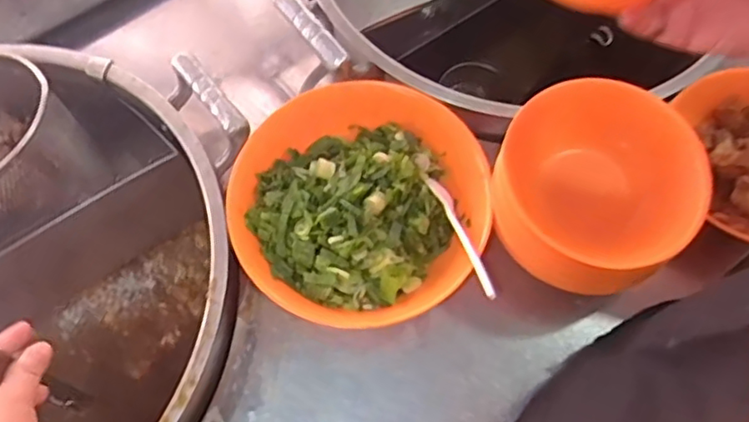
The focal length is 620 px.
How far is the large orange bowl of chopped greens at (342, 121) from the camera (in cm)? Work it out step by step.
Edges: (225, 205), (491, 205)
Physical span: about 23.5 cm
Apparent span = 491 - 225 = 266 px
Depth = focal length * physical span / apparent span = 620 * 23.5 / 266 = 54.8 cm
